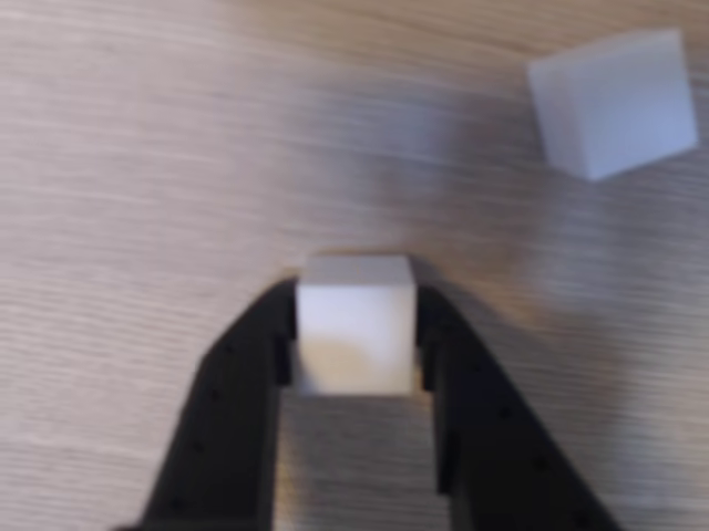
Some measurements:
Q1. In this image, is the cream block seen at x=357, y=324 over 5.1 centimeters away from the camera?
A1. yes

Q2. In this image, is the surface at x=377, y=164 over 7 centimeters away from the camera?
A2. yes

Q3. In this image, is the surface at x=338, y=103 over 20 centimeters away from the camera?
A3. no

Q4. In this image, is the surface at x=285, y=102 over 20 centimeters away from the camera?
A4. no

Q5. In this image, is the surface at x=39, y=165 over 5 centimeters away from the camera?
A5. yes

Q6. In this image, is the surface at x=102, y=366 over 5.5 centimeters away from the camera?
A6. yes

